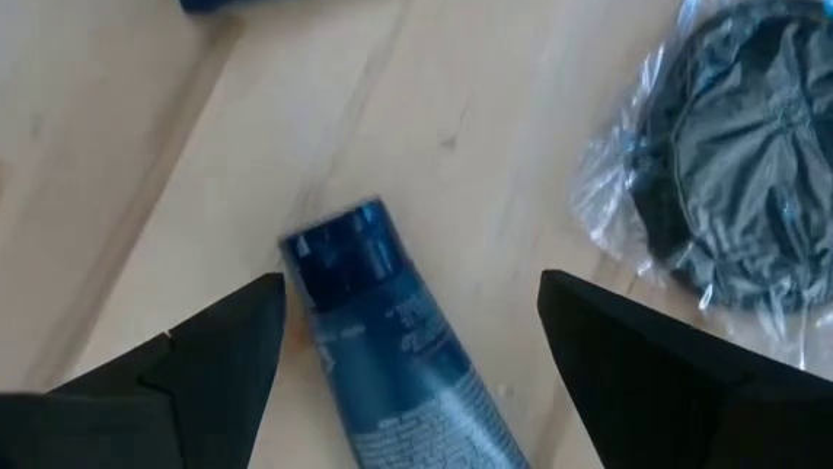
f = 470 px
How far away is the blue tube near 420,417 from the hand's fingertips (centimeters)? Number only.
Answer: 3.0
